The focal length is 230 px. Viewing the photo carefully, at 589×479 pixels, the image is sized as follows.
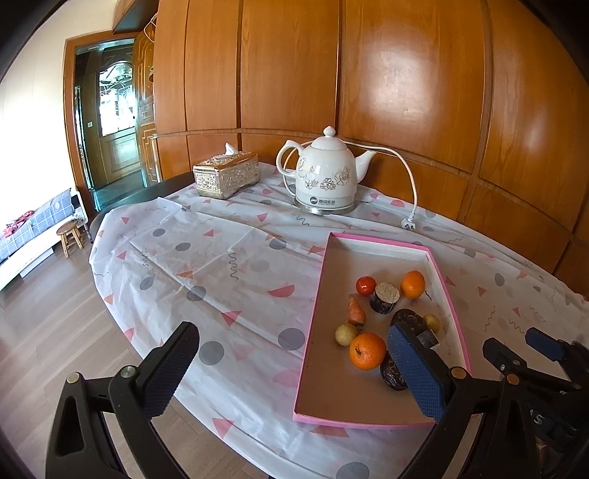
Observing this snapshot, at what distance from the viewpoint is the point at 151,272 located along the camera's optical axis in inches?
12.91

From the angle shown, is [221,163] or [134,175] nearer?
[221,163]

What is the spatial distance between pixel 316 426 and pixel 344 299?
0.169 metres

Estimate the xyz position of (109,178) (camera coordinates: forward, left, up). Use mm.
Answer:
(2715, 3093, 1328)

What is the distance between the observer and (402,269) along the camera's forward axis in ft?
1.130

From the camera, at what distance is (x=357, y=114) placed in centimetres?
48.1

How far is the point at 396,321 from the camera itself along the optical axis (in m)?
0.240

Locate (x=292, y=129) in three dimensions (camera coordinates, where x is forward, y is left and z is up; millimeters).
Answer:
(609, 2, 386)

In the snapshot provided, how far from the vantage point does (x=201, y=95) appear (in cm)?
70.5

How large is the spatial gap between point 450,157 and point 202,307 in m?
0.591

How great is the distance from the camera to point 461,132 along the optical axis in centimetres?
35.3

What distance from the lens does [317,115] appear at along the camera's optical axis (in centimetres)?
54.4

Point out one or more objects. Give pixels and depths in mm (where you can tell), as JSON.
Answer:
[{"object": "gold tissue box", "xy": [225, 179], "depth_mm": 550}, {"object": "pink-rimmed tray", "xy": [317, 313]}, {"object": "white floral kettle", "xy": [326, 177], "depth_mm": 452}]

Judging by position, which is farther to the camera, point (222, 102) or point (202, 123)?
point (202, 123)

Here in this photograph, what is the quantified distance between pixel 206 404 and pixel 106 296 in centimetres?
27.0

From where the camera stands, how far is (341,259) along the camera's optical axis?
363 mm

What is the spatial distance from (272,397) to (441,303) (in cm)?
25.7
